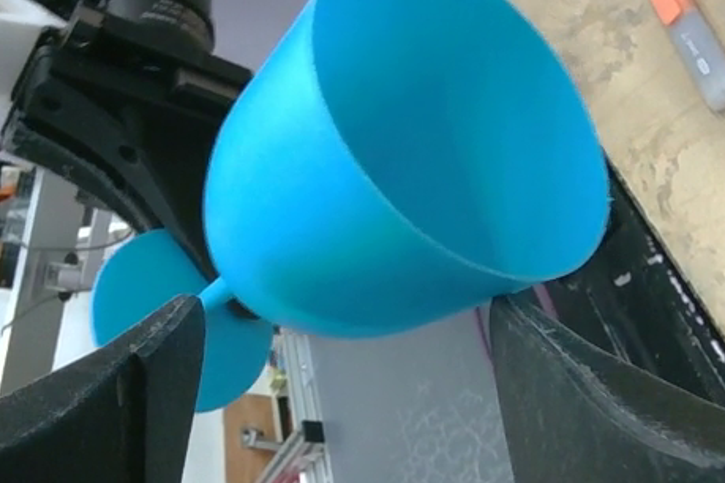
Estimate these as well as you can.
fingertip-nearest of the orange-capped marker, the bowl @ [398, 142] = bowl
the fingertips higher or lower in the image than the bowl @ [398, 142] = lower
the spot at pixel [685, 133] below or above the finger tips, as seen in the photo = above
